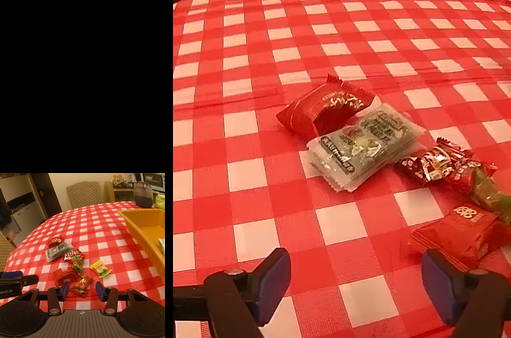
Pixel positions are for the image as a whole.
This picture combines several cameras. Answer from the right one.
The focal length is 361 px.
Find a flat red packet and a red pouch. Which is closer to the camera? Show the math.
Flat red packet: at (456, 234), depth ≈ 19.9 cm
Red pouch: at (325, 105), depth ≈ 26.3 cm
Comparison: 19.9 < 26.3
Closer to the camera: flat red packet
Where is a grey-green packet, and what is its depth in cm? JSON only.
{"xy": [362, 145], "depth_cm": 24.8}
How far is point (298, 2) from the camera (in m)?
0.463
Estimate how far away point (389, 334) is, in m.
0.179
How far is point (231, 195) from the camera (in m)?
0.236
